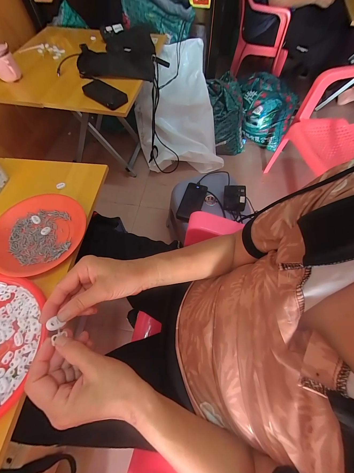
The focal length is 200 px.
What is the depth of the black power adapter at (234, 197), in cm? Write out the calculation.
Opposite edges: (234, 185), (234, 212)
Actual span ≈ 9.4 cm
Span in pixels = 212 - 185 = 27 px
Depth = focal length * actual span / span in pixels = 200 * 9.4 / 27 = 69.6 cm
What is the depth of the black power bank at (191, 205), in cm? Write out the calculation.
Opposite edges: (199, 183), (183, 222)
Actual span ≈ 15.1 cm
Span in pixels = sqrt((199 - 183)^2 + (222 - 183)^2) = 42 px
Depth = focal length * actual span / span in pixels = 200 * 15.1 / 42 = 71.9 cm
